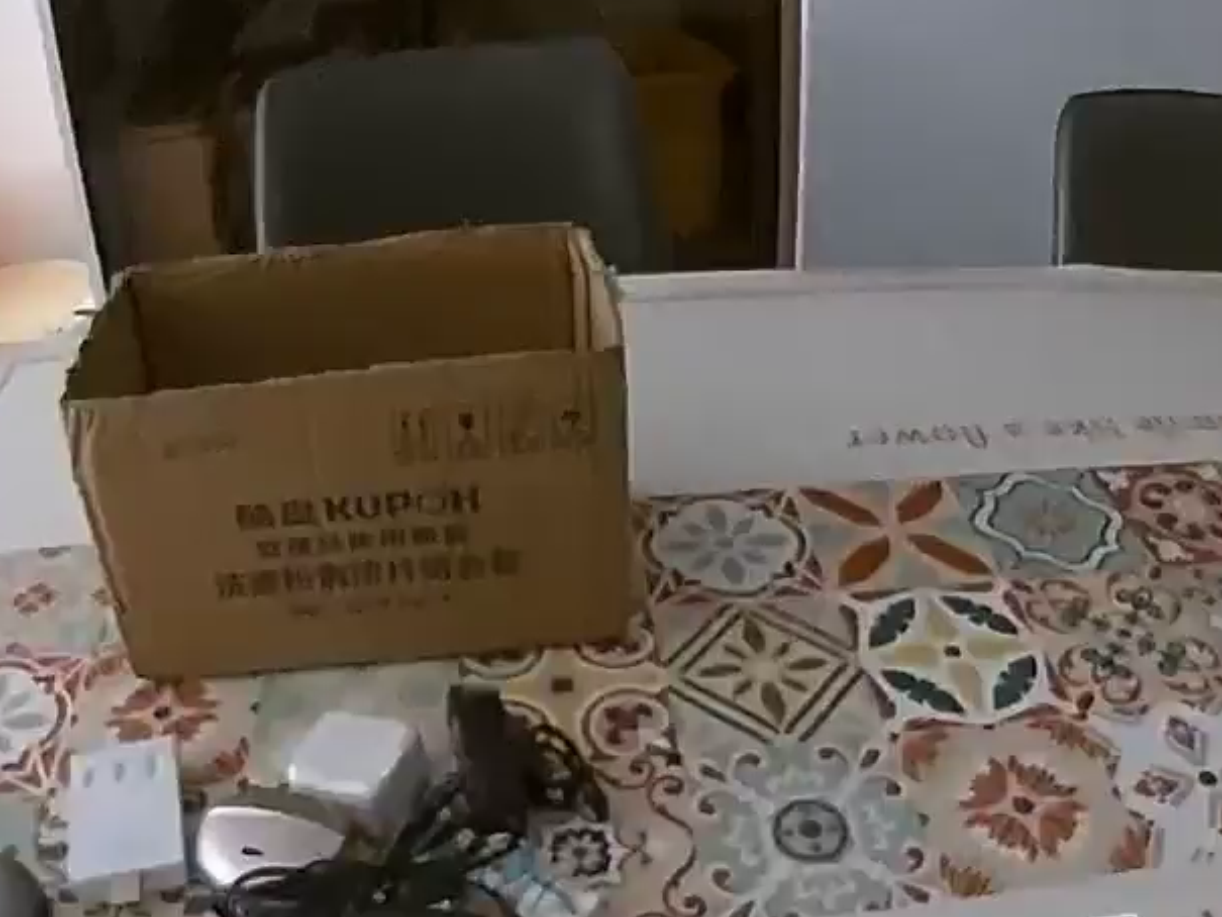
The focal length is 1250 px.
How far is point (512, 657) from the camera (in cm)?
56.9
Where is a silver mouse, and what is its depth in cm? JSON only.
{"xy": [255, 837], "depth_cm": 44.9}
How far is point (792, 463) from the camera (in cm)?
69.2
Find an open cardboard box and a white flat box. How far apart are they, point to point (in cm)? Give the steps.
Open cardboard box: at (364, 459), depth ≈ 49.6 cm
White flat box: at (124, 814), depth ≈ 47.9 cm
Gap across the image ≈ 17.3 cm
Depth gap = 49.6 - 47.9 = 1.7 cm
Distance = sqrt(gap across the image^2 + depth gap^2) = sqrt(17.3^2 + 1.7^2) = 17.4 cm
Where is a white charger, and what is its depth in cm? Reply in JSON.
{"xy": [354, 760], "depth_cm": 48.0}
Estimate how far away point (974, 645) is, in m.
0.554
